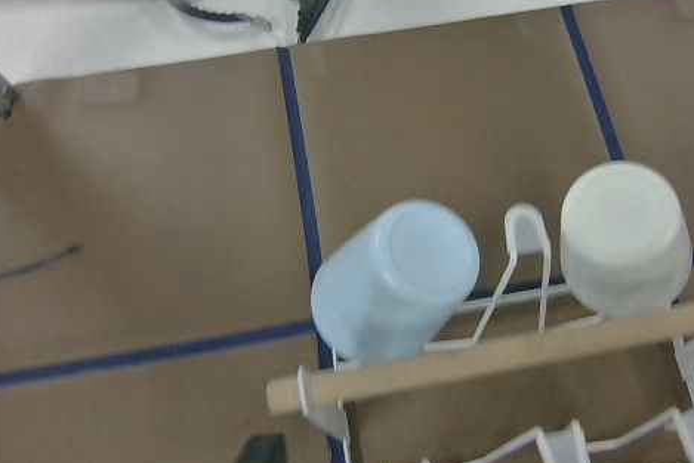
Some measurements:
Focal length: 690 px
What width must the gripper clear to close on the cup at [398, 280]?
About 6.3 centimetres.
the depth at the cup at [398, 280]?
About 32.0 centimetres.
